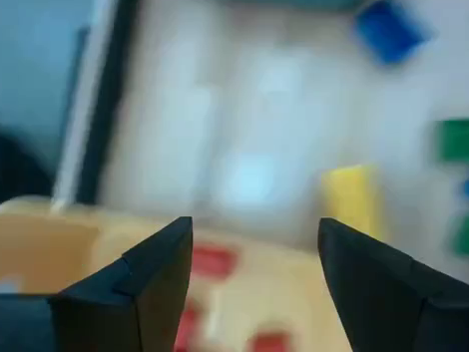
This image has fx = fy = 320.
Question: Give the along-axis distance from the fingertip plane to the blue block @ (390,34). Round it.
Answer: About 18 centimetres

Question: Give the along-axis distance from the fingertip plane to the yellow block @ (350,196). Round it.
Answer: About 13 centimetres

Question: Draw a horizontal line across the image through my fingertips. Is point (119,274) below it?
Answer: Yes

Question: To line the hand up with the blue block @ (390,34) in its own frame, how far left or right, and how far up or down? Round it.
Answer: Right: 12 centimetres and up: 7 centimetres

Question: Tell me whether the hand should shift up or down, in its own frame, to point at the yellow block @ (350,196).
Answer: Down

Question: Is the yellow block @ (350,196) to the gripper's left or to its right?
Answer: Right

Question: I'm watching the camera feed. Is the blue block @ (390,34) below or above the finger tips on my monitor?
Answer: Above

